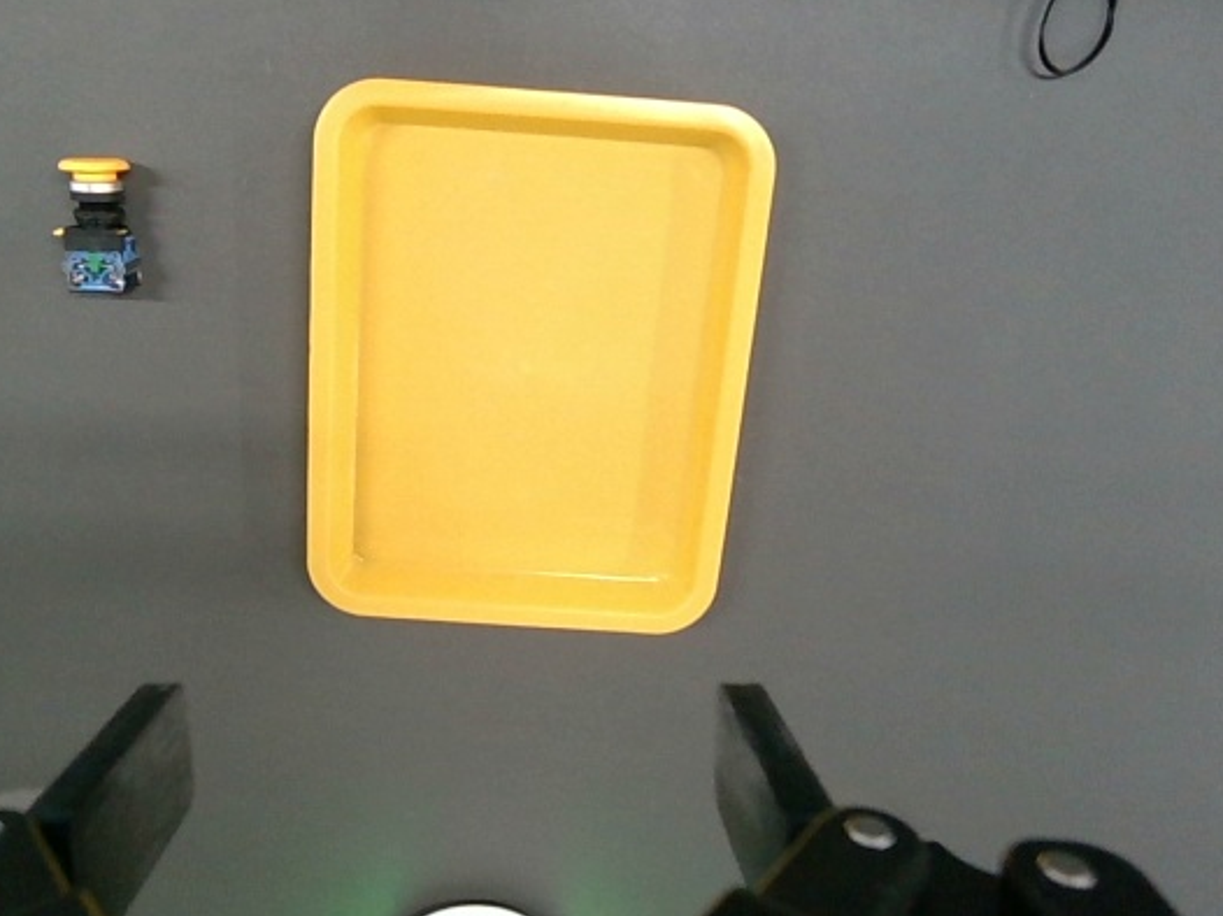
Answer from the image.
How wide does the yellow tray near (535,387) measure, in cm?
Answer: 26.8 centimeters
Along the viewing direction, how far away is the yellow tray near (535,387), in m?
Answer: 0.577 meters
